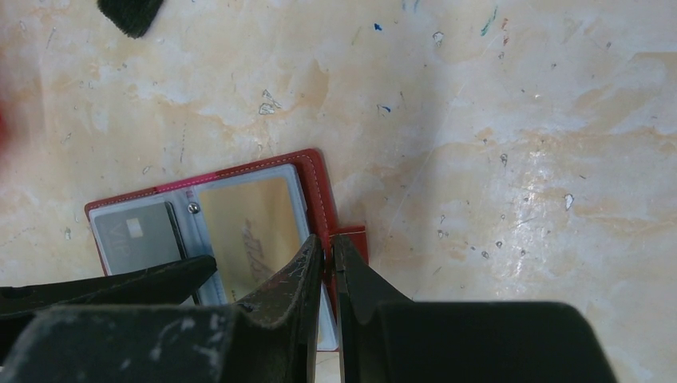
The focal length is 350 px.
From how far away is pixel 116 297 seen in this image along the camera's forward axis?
0.488 feet

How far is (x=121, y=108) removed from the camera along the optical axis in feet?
0.639

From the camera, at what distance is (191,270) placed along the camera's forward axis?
0.578 ft

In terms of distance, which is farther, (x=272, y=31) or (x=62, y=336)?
(x=272, y=31)

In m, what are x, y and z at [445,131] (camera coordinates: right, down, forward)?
(0.045, -0.027, 0.147)

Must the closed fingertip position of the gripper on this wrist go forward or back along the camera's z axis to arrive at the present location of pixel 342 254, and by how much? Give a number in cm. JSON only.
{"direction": "back", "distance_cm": 3.0}

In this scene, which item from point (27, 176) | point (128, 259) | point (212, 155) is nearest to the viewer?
point (212, 155)

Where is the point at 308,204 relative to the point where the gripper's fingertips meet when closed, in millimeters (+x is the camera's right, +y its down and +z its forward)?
(-11, -15, 21)

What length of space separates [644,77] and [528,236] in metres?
0.071

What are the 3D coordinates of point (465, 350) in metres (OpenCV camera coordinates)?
(0.011, 0.014, 0.031)

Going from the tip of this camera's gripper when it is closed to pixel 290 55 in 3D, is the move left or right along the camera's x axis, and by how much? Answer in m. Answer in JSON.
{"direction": "left", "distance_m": 0.018}

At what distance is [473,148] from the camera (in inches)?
5.71

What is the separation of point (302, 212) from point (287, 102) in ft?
0.175

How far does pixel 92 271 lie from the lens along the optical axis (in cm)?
22.8

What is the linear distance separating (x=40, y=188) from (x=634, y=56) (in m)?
0.326

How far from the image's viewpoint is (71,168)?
0.707 ft

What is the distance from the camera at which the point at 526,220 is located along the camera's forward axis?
14.4 centimetres

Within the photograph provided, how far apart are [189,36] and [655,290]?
237 mm

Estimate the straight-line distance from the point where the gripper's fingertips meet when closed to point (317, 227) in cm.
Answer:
2.3

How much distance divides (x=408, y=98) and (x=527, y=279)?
0.094 m

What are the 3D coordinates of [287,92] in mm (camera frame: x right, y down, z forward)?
(-25, -48, 164)

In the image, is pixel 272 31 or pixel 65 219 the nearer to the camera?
pixel 272 31

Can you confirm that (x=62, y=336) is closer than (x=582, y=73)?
Yes

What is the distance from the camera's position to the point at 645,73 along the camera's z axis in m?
0.123

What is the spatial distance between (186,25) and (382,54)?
0.102 metres

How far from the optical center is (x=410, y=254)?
162 millimetres

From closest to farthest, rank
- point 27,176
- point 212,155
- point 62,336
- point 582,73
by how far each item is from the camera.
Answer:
1. point 62,336
2. point 582,73
3. point 212,155
4. point 27,176
